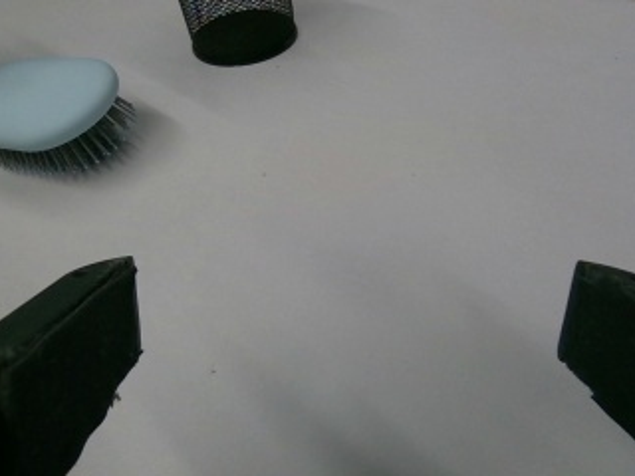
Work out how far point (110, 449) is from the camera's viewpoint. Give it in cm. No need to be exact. 15 centimetres
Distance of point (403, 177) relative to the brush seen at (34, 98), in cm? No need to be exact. 20 centimetres
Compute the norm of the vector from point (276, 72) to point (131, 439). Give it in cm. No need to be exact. 24 centimetres
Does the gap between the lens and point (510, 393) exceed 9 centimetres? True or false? true
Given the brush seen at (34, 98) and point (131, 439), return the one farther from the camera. the brush seen at (34, 98)
